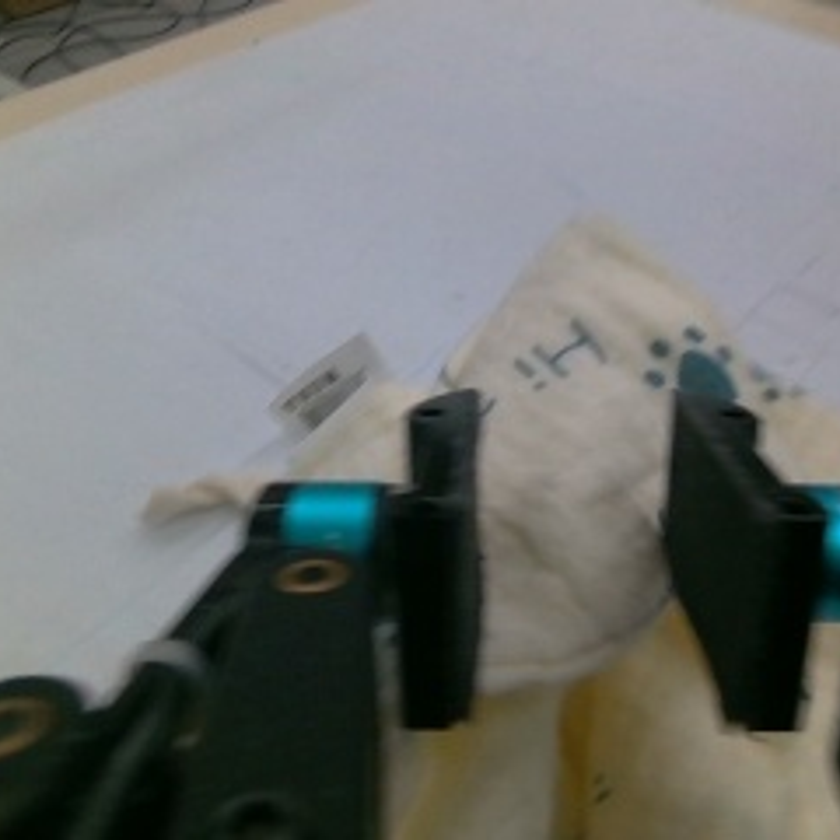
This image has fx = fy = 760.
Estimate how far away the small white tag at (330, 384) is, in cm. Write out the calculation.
Physical span ≈ 3.2 cm
Edges: (282, 420), (375, 352)
Span in pixels = √((375 − 282)² + (420 − 352)²) = 115 px
Depth = focal length × physical span ÷ span in pixels = 760 × 3.2 ÷ 115 = 21.1 cm
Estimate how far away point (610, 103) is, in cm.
32.4
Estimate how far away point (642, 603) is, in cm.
9.9
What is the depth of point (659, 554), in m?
0.10
